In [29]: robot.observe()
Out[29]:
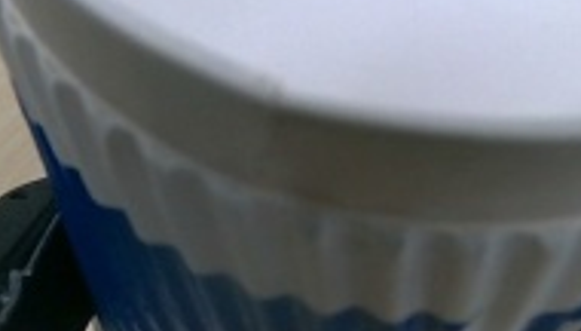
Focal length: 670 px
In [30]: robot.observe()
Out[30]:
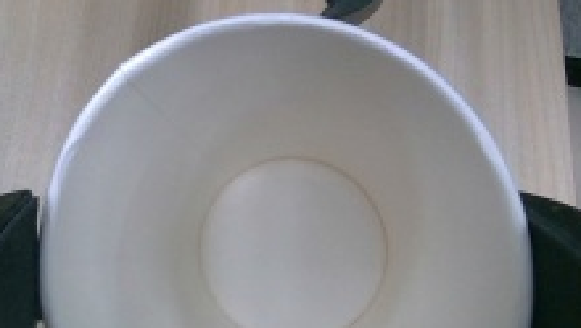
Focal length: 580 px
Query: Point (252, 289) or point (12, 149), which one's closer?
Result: Point (252, 289)
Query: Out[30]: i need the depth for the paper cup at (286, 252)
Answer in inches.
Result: 4.2 in
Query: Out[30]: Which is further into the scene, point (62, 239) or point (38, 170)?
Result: Point (38, 170)
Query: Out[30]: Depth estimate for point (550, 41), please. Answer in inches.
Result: 9.5 in
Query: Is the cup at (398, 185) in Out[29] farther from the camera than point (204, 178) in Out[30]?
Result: No
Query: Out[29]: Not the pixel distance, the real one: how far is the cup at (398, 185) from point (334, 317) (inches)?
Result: 0.6 in
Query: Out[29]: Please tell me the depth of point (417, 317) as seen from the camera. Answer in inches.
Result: 2.2 in
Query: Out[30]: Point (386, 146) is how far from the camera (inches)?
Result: 3.8 in
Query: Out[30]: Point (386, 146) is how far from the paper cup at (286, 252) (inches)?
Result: 1.1 in
